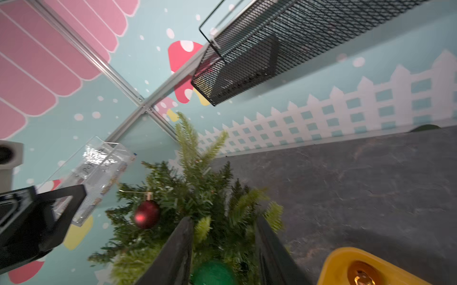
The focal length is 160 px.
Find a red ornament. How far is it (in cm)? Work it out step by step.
Position in the image: (146, 216)
Opposite edges: (134, 214), (159, 214)
Apparent size = 159 − 134 = 25 px
Physical size ≈ 2.6 cm
Depth = focal length × physical size ÷ apparent size = 160 × 2.6 ÷ 25 = 16.6 cm
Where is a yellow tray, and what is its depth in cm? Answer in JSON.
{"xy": [341, 257], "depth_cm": 28.6}
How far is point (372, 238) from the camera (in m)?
0.317
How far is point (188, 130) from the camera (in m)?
0.273
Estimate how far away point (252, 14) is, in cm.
35.7
